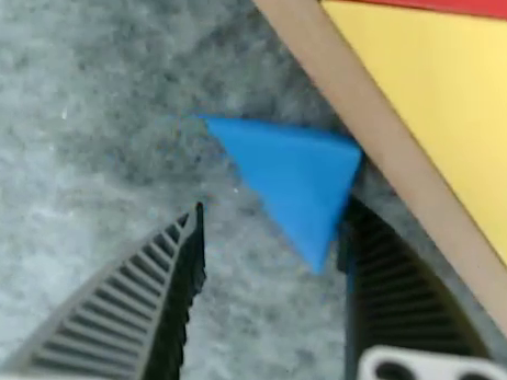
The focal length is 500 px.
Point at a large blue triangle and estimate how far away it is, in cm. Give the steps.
Location: (300, 169)
Edges: (261, 196), (342, 138)
Apparent span = sqrt((342 - 261)^2 + (196 - 138)^2) = 100 px
Actual span ≈ 2.2 cm
Distance = focal length * actual span / apparent span = 500 * 2.2 / 100 = 11.0 cm
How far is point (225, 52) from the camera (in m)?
0.099
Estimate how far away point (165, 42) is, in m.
0.098
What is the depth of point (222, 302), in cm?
12.4
